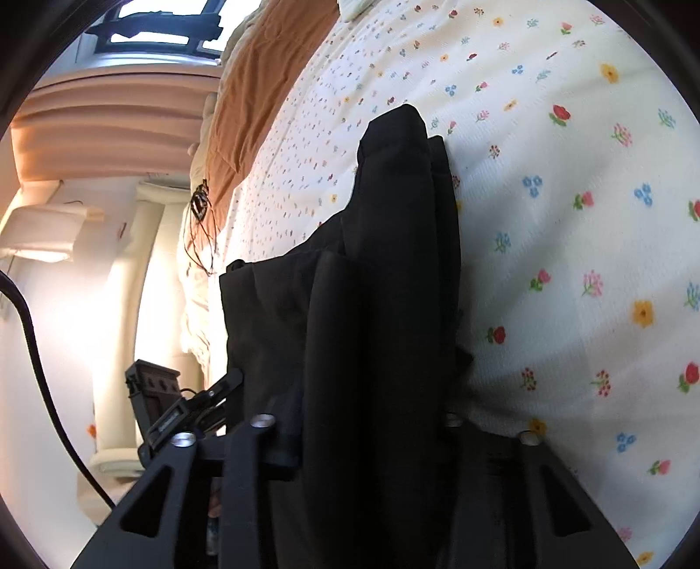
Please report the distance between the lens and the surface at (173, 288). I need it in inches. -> 49.1 inches
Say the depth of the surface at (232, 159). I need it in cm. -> 66.1 centimeters
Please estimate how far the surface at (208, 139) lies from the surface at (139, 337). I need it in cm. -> 105.2 centimeters
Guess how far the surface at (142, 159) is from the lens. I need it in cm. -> 118.9 centimeters
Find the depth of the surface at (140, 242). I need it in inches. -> 49.9 inches
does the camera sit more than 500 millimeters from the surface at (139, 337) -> yes
